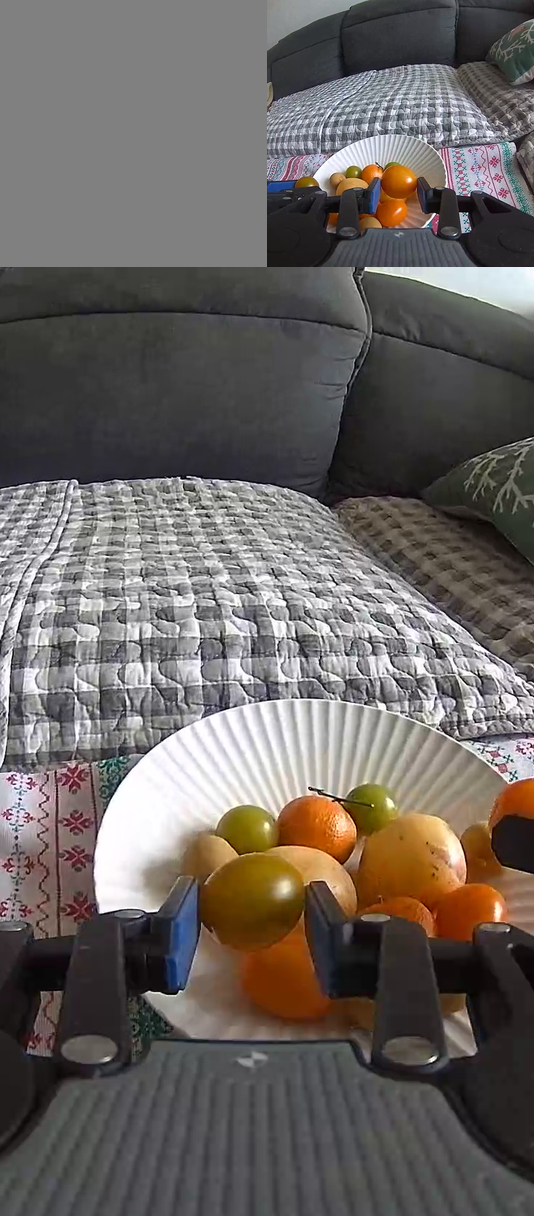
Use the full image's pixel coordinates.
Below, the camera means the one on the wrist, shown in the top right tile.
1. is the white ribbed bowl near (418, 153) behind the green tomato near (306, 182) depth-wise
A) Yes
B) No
A
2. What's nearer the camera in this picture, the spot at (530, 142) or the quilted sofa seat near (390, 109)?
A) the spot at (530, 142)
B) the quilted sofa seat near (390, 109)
A
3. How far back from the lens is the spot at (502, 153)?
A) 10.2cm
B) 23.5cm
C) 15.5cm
B
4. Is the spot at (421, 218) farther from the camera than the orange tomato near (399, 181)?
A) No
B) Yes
B
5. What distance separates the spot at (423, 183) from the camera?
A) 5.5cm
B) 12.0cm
B
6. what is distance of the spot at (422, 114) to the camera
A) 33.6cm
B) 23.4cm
A
